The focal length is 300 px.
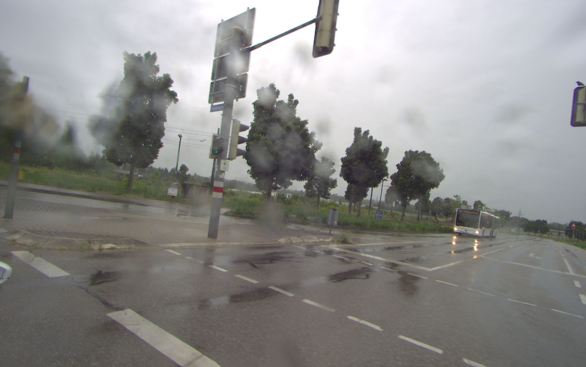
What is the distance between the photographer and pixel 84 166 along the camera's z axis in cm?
6694

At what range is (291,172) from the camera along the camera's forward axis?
23550 mm

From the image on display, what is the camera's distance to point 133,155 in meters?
20.1

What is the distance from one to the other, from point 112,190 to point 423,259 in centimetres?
1950

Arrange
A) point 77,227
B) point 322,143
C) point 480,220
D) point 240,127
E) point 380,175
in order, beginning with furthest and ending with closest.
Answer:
1. point 480,220
2. point 380,175
3. point 322,143
4. point 240,127
5. point 77,227

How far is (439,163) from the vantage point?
119ft

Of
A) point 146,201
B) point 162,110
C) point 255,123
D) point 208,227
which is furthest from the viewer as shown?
point 255,123

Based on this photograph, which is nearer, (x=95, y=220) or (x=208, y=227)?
(x=95, y=220)

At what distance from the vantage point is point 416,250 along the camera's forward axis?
13.5m

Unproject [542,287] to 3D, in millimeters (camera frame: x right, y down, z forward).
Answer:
(6893, 2549, 8369)

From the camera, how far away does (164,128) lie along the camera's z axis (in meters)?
22.2

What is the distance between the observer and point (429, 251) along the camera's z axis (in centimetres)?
1337

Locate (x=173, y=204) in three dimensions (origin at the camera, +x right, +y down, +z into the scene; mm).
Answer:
(-7745, 774, 19275)

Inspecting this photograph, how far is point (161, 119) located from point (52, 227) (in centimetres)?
1589

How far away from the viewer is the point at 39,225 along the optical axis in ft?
23.2

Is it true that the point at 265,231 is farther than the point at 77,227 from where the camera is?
Yes

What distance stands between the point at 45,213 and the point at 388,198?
63.6m

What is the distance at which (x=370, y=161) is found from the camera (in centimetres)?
2877

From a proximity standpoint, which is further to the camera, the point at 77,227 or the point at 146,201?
the point at 146,201

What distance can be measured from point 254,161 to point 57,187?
1217 cm

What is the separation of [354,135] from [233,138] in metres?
23.7

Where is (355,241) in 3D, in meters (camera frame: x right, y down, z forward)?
(2.80, 2.16, 13.74)

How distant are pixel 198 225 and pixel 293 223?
918 centimetres
